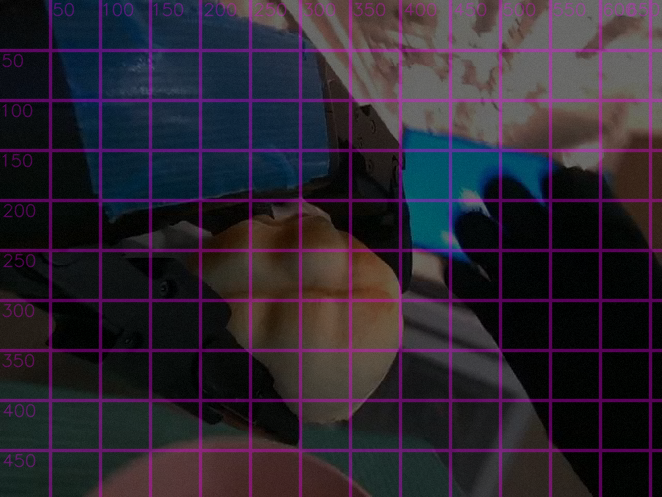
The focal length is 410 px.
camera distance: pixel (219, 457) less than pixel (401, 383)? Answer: yes
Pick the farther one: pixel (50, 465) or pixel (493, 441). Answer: pixel (493, 441)
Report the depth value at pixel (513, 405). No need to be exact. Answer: 1101 mm
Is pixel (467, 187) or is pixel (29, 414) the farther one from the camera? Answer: pixel (467, 187)
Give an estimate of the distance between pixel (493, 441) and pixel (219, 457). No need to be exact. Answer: 1094 mm
